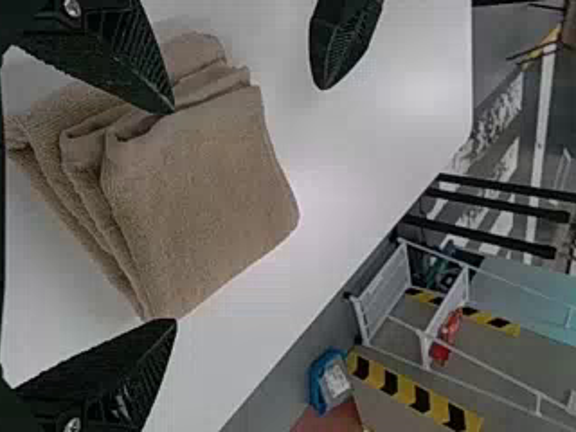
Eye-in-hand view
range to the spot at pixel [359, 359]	2.27 metres
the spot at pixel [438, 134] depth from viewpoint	0.72 metres
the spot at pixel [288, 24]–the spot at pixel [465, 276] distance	2.06 metres
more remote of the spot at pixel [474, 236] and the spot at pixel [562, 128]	the spot at pixel [562, 128]
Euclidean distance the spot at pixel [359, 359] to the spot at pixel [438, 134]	1.85 metres
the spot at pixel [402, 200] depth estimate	0.67 metres
